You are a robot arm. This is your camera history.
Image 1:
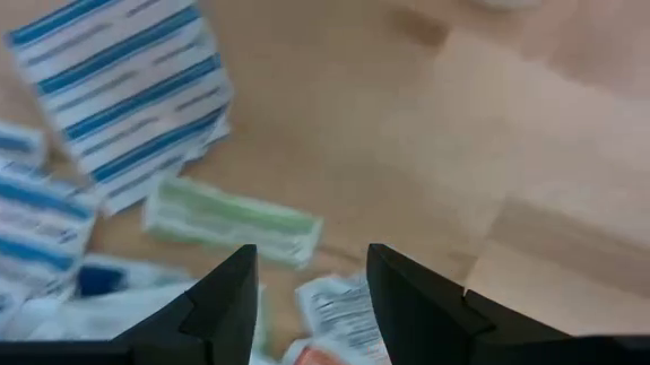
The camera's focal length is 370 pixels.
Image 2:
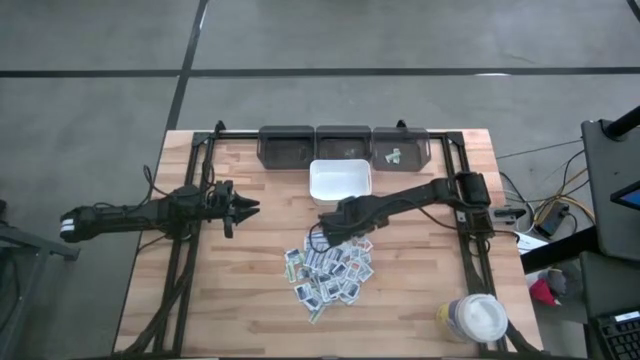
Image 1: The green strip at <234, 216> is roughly 0.8 inches across.
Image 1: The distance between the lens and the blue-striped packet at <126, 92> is 4.9 inches.
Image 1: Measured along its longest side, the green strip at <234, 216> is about 2.5 inches.
